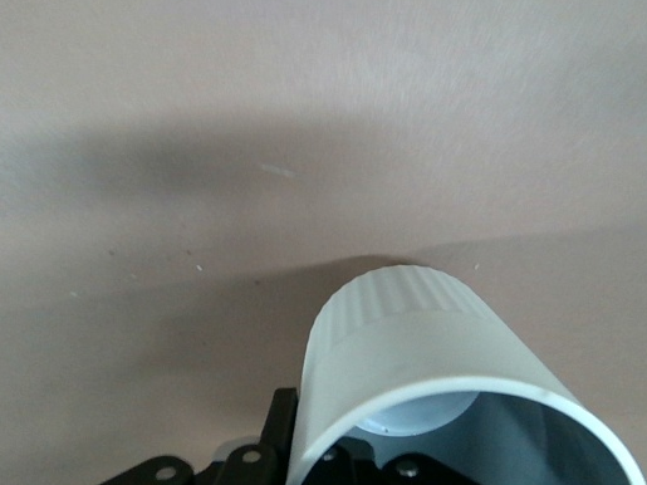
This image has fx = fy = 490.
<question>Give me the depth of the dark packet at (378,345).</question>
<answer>I don't see the dark packet anywhere in the frame.</answer>
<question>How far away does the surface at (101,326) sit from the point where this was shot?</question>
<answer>0.229 m</answer>
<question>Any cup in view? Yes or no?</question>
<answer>Yes</answer>
